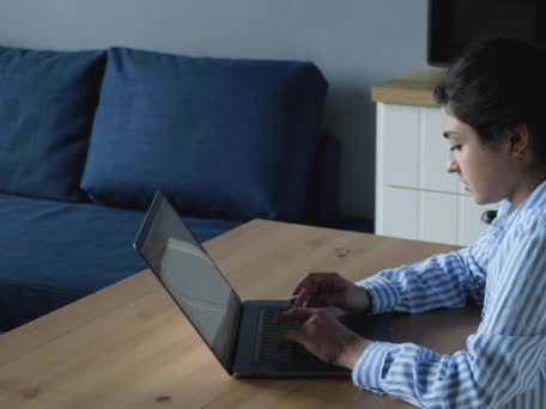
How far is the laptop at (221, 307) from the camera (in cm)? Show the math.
Edges: (133, 247), (347, 370)
True size ≈ 35.7 cm
Size in pixels = √((347 - 133)² + (370 - 247)²) = 247 px
Focal length ≈ 1140 px
Depth = focal length · true size / size in pixels = 1140 · 35.7 / 247 = 164.8 cm
